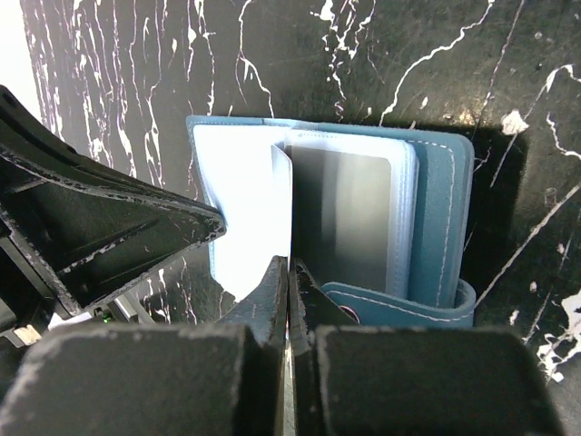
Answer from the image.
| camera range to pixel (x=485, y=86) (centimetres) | 9.8 |
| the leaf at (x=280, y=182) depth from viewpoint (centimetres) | 15.2 |
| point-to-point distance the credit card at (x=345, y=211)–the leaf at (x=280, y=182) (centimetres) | 3.5 |
